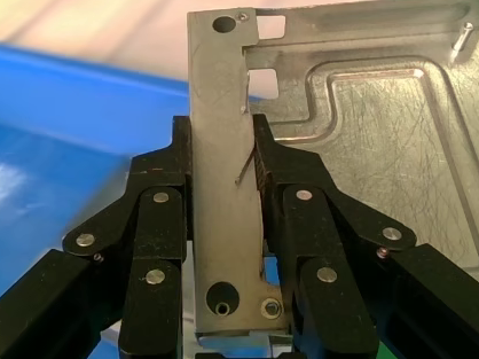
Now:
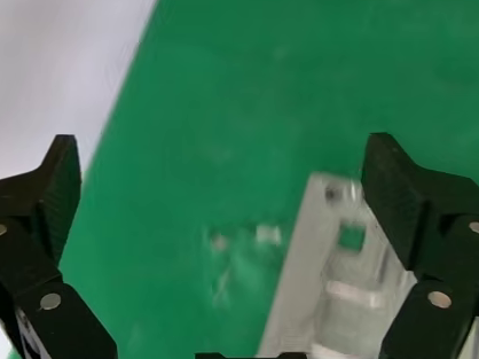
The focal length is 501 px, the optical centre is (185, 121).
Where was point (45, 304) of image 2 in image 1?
on the gripper
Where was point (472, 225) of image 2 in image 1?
on the gripper
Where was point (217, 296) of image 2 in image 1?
out of view
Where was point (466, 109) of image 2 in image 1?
out of view
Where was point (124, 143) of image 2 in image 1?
out of view
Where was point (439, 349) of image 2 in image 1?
on the gripper
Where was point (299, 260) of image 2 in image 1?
out of view
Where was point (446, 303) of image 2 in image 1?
on the gripper
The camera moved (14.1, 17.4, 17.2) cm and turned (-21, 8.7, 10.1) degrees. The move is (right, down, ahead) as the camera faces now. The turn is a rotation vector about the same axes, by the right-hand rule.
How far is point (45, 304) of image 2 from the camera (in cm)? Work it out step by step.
Match in image 1: it moves with the camera, so can't triangulate
Depth ≈ 8.9 cm
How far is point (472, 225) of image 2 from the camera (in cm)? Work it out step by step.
Match in image 1: it moves with the camera, so can't triangulate
Depth ≈ 10.7 cm
